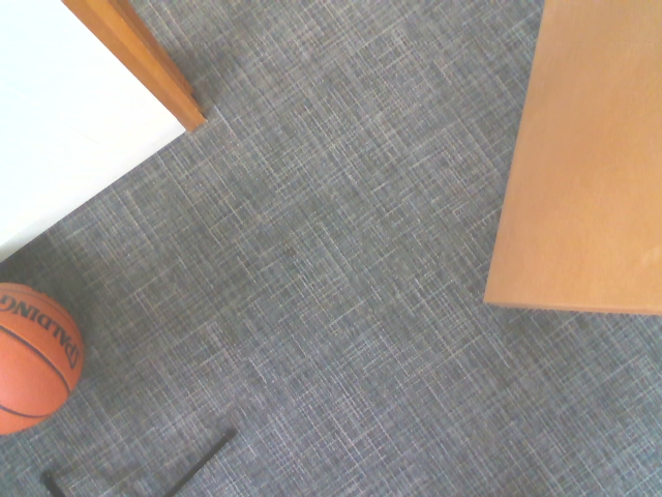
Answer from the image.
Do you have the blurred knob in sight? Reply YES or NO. NO
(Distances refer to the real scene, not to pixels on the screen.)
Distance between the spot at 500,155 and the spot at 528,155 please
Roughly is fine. roughly 5 inches
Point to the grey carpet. 331,258
